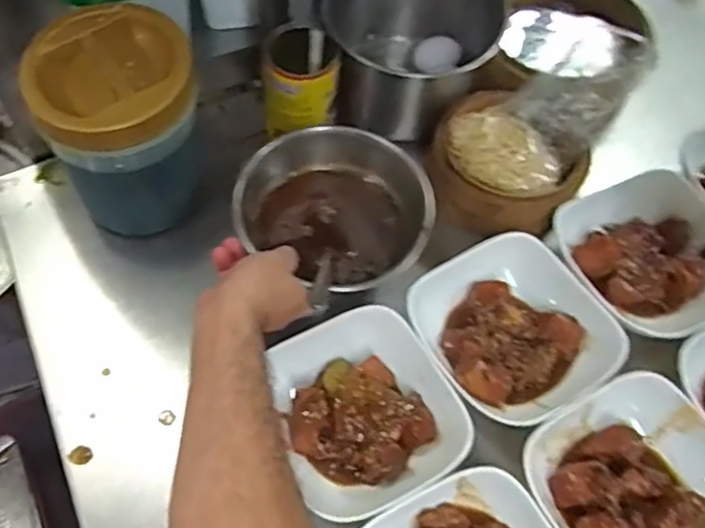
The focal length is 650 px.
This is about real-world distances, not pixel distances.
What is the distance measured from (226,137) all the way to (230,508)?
0.442 m

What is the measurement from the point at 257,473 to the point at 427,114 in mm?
444

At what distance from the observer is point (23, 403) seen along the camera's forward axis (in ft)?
3.439

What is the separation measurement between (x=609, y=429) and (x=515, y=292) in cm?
13.3

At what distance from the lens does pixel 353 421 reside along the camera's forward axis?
50.8 cm

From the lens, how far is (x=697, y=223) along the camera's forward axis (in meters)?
0.633

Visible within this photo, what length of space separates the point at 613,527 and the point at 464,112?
1.295ft

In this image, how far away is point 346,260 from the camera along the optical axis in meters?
0.594

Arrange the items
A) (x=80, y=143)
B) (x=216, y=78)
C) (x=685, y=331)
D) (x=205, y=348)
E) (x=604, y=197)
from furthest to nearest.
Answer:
(x=216, y=78) → (x=604, y=197) → (x=685, y=331) → (x=80, y=143) → (x=205, y=348)

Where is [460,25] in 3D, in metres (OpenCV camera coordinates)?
(0.118, -0.267, 0.753)

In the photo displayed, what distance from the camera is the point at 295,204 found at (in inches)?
24.47

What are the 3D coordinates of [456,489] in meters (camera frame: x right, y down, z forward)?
(0.076, 0.168, 0.497)

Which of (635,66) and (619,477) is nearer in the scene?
(619,477)

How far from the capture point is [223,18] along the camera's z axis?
2.518ft

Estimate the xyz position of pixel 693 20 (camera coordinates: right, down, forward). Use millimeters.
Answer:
(442, -320, 917)

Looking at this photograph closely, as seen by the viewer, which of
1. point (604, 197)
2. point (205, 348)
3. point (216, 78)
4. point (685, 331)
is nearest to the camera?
point (205, 348)

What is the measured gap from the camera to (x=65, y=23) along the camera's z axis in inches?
21.12

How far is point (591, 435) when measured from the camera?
545mm

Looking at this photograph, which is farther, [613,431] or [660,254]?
[660,254]

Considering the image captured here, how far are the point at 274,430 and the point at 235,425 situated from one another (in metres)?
0.030

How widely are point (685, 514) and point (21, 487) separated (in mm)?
920

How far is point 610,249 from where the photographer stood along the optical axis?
607mm

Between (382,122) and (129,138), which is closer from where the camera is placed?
(129,138)
